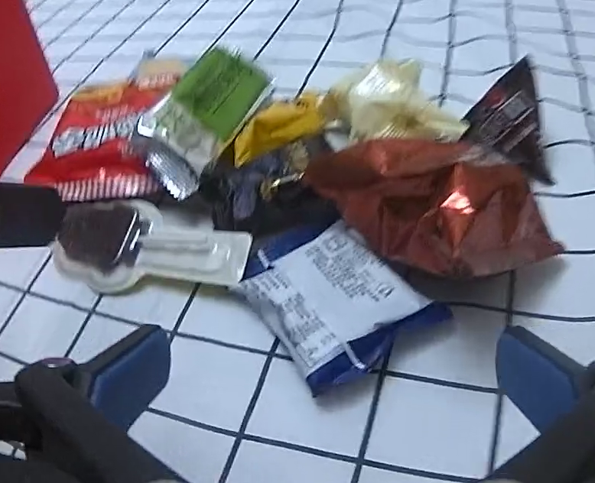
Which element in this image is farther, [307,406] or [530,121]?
[530,121]

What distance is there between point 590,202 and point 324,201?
0.14 metres

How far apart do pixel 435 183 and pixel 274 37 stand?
270 mm

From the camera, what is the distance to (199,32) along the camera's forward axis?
458mm

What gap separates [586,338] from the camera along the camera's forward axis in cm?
21.3

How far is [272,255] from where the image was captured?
26.0 centimetres

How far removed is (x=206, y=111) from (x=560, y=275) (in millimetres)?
205

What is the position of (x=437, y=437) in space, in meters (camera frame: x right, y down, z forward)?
(0.051, 0.074, 0.200)

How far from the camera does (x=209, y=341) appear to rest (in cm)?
24.6

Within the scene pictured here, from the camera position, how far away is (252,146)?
0.30 meters

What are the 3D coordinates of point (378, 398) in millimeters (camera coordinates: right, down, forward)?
(31, 62, 215)

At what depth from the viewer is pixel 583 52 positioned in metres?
0.36

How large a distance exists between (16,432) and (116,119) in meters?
0.27

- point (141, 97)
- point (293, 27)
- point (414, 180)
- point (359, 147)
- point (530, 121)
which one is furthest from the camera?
point (293, 27)

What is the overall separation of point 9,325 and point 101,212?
78 mm

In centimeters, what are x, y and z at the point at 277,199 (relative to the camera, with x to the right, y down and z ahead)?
(-0.9, -1.9, 26.5)

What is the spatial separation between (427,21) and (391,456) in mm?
341

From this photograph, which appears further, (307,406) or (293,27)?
(293,27)

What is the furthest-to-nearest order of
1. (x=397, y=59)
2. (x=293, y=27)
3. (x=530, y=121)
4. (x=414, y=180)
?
(x=293, y=27) > (x=397, y=59) > (x=530, y=121) > (x=414, y=180)

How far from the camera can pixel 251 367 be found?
0.768 feet

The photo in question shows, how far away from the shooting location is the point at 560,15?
0.40 meters

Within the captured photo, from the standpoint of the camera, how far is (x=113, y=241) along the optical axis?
0.895ft

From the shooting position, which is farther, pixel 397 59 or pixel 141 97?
pixel 397 59
